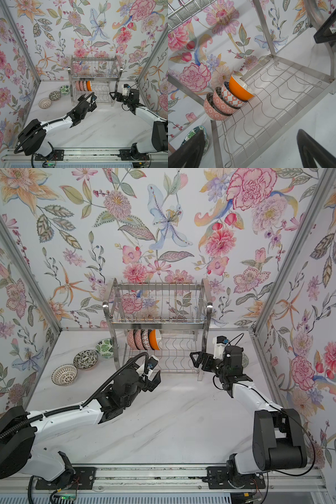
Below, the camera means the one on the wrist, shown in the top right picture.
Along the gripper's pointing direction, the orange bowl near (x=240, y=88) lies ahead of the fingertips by 20 cm.
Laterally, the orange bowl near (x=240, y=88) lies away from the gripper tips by 4 cm to the left.
